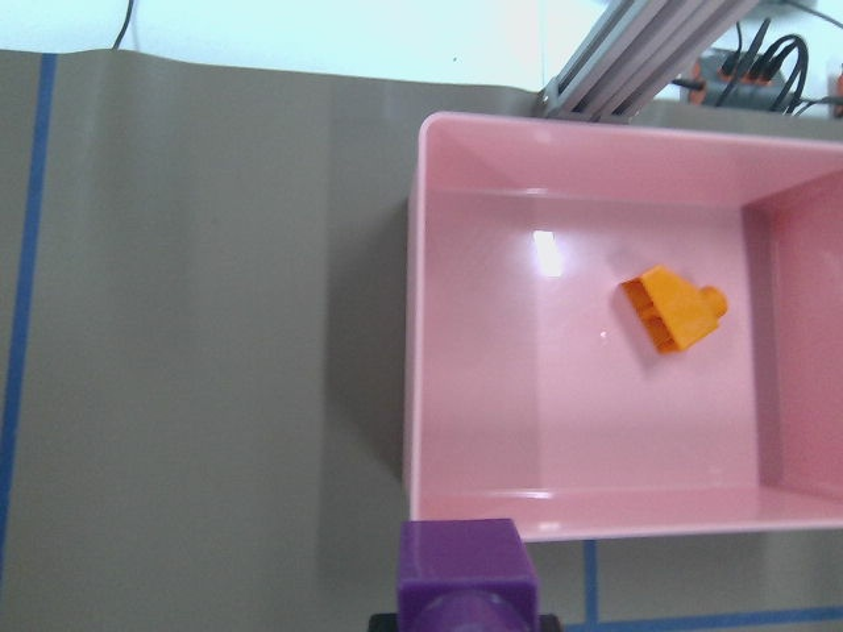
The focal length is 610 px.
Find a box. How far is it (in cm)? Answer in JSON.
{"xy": [551, 421], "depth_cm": 45.4}
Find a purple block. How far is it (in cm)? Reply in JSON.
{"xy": [466, 572], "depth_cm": 14.6}
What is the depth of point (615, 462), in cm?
45.9
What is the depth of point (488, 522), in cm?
17.0
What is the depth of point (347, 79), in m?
0.465
